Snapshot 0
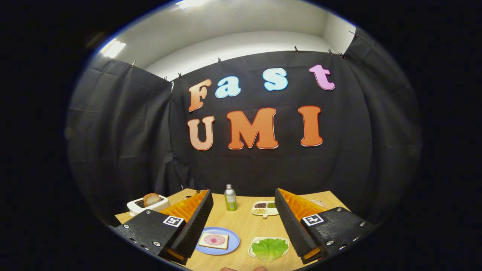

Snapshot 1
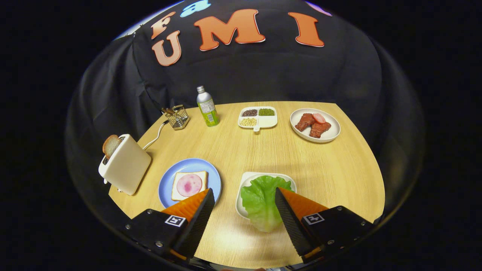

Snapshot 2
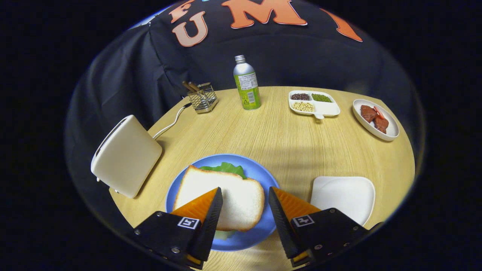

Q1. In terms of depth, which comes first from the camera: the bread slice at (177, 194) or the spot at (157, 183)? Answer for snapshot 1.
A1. the bread slice at (177, 194)

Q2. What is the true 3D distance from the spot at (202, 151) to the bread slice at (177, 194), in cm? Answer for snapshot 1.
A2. 20 centimetres

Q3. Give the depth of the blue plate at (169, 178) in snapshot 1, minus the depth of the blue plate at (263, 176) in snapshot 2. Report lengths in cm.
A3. 13 centimetres

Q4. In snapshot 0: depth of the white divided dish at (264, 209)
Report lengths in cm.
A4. 57 centimetres

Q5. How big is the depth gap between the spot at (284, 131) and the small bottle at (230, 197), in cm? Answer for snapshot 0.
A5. 22 centimetres

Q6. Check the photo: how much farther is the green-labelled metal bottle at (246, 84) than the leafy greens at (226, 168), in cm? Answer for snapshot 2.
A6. 10 centimetres

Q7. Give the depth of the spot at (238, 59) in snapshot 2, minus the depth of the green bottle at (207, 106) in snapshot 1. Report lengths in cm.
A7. -18 centimetres

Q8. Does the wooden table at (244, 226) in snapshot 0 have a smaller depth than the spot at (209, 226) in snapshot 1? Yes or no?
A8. no

